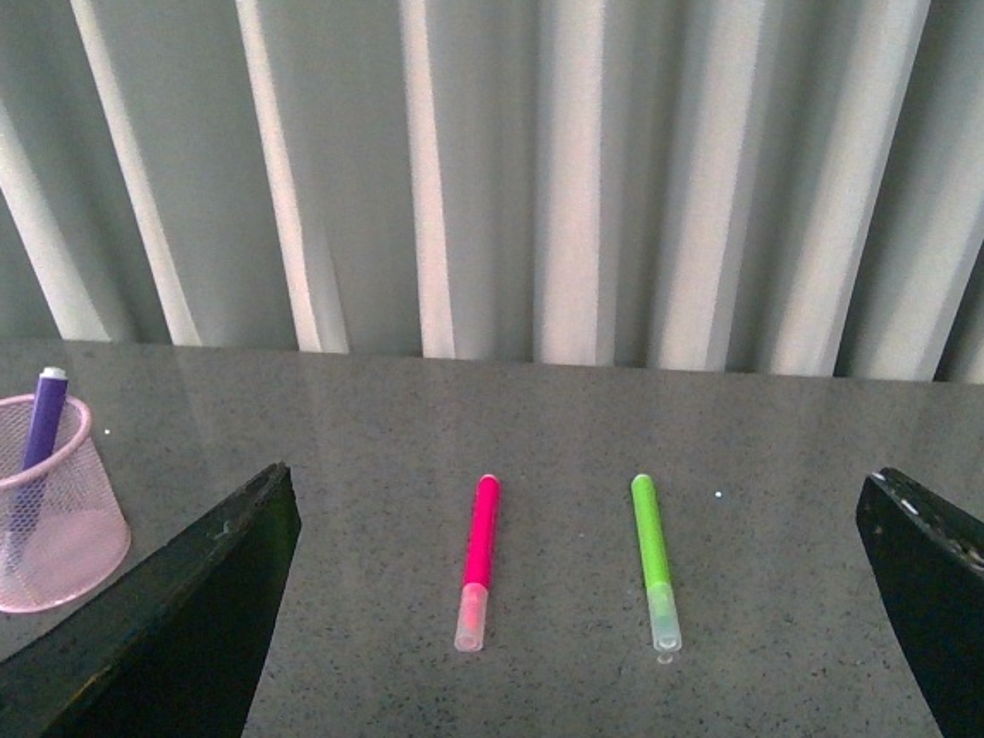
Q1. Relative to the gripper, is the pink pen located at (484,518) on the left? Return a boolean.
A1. true

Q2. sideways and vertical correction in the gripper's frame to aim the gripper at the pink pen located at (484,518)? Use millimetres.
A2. left: 26 millimetres / down: 263 millimetres

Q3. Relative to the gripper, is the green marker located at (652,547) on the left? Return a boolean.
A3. false

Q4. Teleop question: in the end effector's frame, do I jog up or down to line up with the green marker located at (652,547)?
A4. down

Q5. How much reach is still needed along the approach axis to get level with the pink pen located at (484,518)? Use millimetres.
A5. about 255 millimetres

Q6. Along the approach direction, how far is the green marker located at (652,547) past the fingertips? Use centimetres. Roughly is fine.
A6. about 23 centimetres

